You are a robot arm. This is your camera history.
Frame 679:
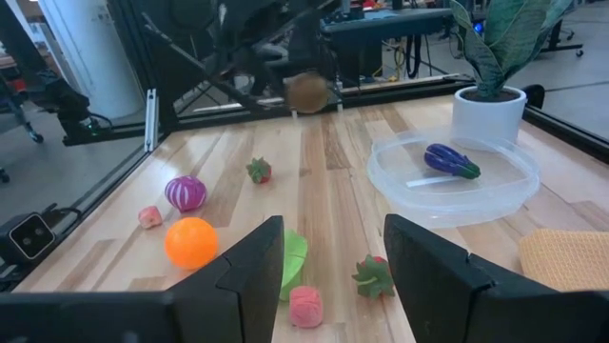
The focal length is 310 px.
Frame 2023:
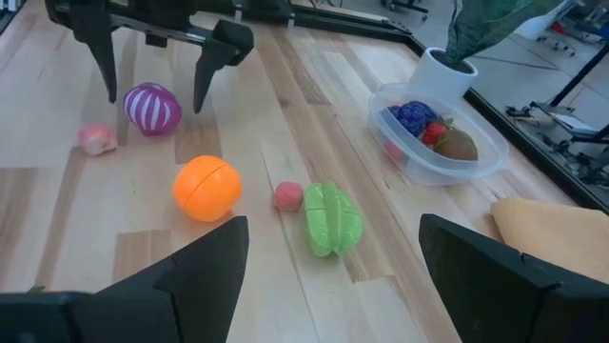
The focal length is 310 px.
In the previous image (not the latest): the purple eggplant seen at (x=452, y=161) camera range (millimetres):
395
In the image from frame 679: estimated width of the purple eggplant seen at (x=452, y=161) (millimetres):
30
